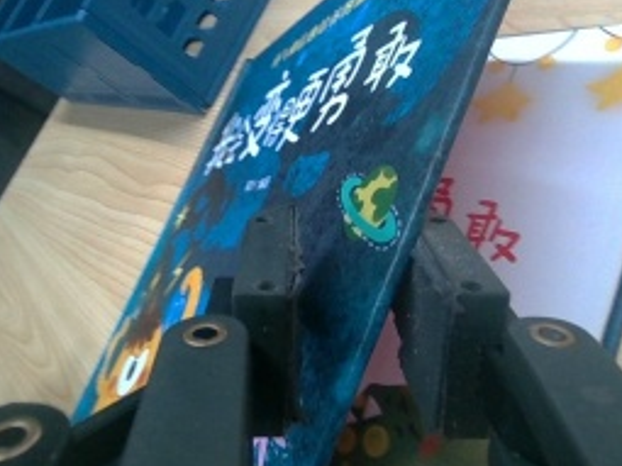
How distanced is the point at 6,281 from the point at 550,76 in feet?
1.341

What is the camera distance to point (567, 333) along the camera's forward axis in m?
0.071

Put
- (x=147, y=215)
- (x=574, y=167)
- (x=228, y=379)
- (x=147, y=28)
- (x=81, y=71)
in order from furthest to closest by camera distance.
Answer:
(x=81, y=71)
(x=147, y=215)
(x=147, y=28)
(x=574, y=167)
(x=228, y=379)

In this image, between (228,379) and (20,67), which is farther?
(20,67)

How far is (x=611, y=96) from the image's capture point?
6.56 inches

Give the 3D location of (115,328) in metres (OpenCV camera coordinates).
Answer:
(-0.098, 0.048, 0.265)

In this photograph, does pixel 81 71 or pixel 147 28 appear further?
pixel 81 71

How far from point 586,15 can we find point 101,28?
22.6cm

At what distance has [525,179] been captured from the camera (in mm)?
173

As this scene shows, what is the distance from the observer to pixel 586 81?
0.174 meters

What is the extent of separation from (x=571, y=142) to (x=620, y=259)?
0.043 m

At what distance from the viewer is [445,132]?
90mm

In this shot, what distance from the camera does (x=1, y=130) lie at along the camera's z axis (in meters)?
1.112

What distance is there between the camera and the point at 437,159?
8.9 cm

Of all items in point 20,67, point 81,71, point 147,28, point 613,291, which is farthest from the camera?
point 20,67

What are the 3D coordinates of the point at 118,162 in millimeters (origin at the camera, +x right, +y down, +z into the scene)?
(-138, -51, 375)

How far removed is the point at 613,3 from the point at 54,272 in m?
0.355

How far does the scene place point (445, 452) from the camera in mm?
148

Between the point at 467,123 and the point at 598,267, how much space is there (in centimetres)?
7.3

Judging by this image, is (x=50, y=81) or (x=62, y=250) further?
(x=50, y=81)

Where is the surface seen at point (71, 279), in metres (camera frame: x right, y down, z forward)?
(-0.157, 0.030, 0.345)

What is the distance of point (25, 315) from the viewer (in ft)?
1.206
